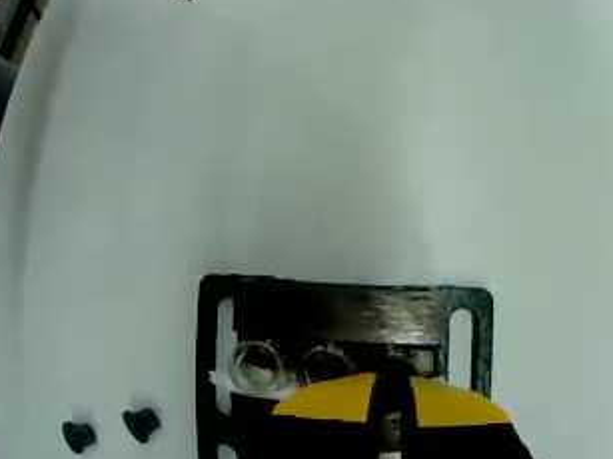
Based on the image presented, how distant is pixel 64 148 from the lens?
0.764 ft

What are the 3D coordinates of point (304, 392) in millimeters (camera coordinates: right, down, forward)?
(-2, 41, 101)

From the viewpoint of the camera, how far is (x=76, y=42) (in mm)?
247

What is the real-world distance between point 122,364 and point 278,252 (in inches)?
4.21

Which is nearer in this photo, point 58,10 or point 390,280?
point 390,280

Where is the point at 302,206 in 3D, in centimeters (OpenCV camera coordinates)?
(-0.2, -1.1, 20.8)

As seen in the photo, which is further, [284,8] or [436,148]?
[284,8]

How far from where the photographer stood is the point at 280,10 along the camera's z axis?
23.0 cm

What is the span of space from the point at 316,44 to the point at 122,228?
0.148 meters

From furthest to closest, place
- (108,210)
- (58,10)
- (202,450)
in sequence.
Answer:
1. (58,10)
2. (108,210)
3. (202,450)

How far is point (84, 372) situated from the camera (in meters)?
0.209

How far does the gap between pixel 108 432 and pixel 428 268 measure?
0.646 ft

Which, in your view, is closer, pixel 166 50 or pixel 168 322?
pixel 168 322

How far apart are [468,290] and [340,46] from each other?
0.147 meters

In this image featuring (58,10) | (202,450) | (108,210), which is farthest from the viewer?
(58,10)

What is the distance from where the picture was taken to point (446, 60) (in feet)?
0.695

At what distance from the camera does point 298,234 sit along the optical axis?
0.206 meters

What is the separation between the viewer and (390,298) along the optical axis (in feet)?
0.506

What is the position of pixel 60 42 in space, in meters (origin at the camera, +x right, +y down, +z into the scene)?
(-0.185, -0.125, 0.250)

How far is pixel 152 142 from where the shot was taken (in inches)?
8.86

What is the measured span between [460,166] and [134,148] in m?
0.178

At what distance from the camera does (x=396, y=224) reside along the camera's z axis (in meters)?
0.201

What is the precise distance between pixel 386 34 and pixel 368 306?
15.4 cm
